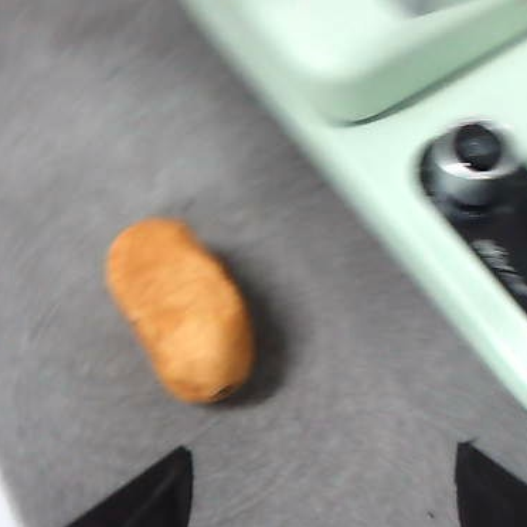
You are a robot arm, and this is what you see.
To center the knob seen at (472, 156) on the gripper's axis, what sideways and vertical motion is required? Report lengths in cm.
right by 6.2 cm and up by 3.7 cm
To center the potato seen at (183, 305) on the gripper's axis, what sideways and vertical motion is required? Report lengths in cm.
left by 6.0 cm and down by 2.4 cm
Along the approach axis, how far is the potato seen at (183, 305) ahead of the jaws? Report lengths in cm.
15.3 cm
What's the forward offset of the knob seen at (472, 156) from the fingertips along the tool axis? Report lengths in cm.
16.8 cm
